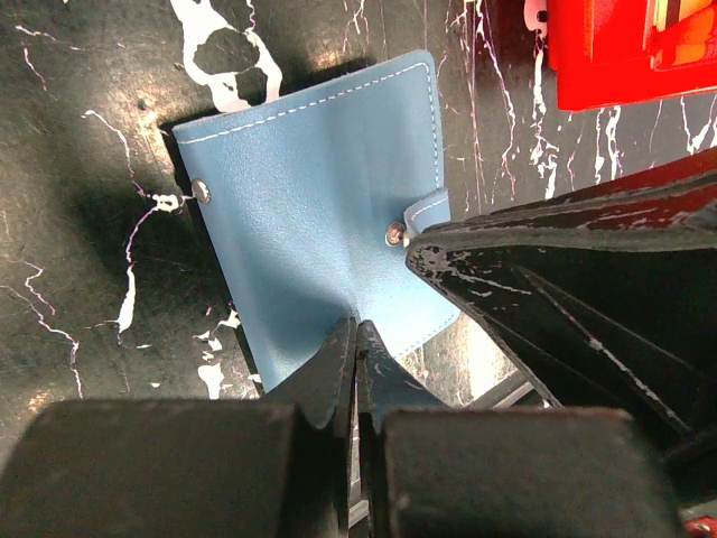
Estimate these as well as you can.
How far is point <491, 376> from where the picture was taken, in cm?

Around 23.5 centimeters

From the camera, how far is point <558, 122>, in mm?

Around 199 millimeters

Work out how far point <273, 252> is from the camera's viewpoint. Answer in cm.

Around 12.3 centimeters

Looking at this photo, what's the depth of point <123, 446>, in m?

Around 0.031 meters

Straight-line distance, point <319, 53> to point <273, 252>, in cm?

Around 6.2 centimeters

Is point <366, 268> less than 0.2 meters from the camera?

Yes

